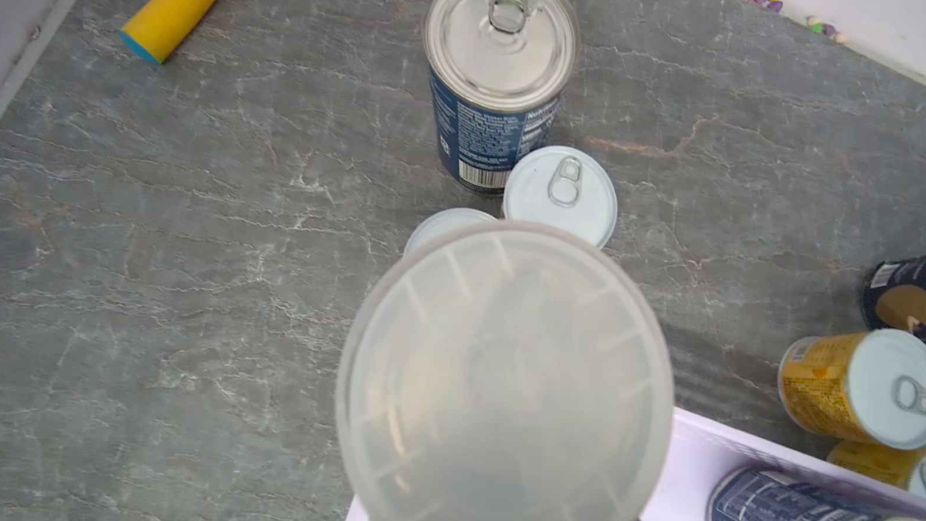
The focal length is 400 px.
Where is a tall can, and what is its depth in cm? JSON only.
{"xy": [502, 23], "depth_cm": 21.7}
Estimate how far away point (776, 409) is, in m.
0.321
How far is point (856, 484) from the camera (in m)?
0.235
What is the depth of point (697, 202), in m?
0.337
